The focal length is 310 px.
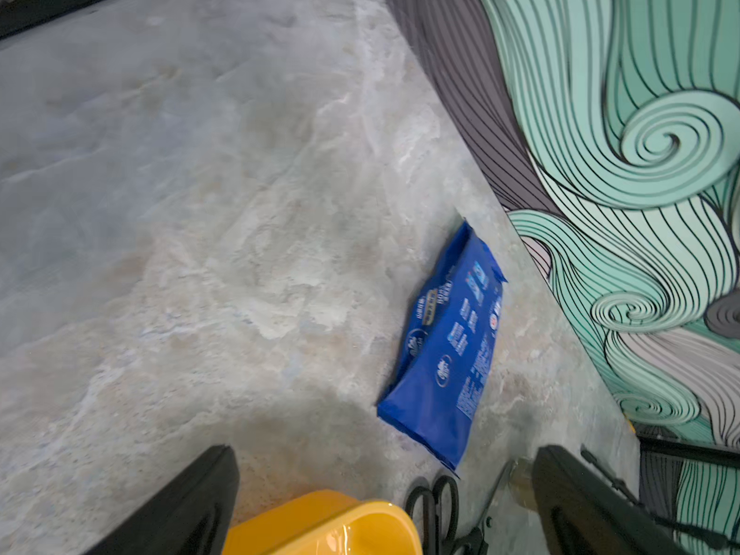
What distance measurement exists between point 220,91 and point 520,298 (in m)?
0.432

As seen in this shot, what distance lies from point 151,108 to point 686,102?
19.54 inches

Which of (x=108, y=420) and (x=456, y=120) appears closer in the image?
(x=108, y=420)

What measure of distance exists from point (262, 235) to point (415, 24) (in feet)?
1.074

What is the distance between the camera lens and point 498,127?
0.425 metres

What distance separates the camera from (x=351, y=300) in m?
0.273

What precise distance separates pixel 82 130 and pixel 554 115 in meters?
0.455

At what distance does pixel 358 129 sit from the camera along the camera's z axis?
12.10 inches

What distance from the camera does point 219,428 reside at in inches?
7.83

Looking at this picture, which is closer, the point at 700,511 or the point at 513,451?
the point at 513,451

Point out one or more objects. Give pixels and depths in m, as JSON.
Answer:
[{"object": "blue packet", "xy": [452, 347], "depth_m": 0.295}]

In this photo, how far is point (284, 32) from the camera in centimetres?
27.2

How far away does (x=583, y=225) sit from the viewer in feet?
1.550

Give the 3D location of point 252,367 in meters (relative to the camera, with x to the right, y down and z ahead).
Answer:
(-0.079, 0.057, 0.216)

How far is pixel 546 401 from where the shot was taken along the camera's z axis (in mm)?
471

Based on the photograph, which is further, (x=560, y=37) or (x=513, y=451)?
(x=513, y=451)

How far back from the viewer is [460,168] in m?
0.408

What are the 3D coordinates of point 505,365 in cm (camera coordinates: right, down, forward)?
(18.2, 11.1, 41.1)
